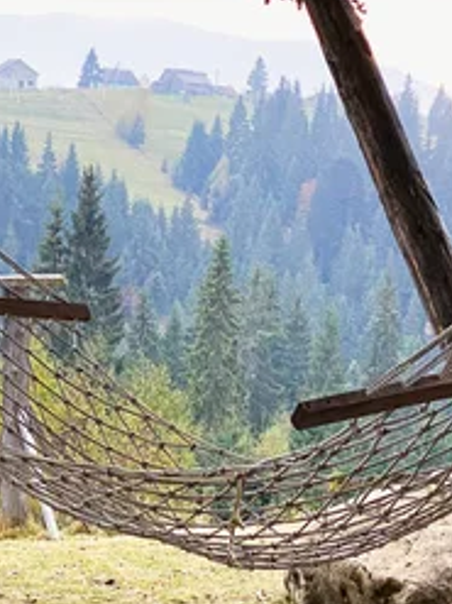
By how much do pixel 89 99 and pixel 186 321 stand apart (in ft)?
57.6

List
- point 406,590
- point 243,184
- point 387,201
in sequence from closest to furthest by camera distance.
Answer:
1. point 387,201
2. point 406,590
3. point 243,184

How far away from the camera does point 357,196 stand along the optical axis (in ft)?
143

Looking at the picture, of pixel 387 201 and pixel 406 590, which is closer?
pixel 387 201

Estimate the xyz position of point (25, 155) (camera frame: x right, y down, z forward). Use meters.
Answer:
(-5.90, -4.32, 45.34)

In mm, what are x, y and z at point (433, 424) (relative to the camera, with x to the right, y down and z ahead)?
(314, 185, 2364)

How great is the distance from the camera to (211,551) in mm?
2714

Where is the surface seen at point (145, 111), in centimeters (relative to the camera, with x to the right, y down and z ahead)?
(-273, -646, 5227)

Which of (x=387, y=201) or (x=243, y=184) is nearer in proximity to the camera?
(x=387, y=201)

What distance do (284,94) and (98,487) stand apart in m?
46.1

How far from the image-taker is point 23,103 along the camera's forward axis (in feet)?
170

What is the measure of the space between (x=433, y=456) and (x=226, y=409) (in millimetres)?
22808

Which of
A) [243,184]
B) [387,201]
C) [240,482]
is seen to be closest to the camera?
[240,482]

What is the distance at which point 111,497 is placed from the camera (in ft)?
8.77

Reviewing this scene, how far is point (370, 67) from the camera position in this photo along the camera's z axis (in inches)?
137

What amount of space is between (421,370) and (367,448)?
0.77 ft

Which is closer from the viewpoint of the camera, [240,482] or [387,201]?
[240,482]

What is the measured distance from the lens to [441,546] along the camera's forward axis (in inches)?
175

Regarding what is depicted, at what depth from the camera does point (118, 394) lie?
9.94 ft

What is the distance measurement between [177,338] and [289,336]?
2.06m

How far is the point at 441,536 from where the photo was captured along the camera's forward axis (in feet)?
14.9

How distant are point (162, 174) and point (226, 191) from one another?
11.3 feet

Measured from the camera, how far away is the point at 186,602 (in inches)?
194
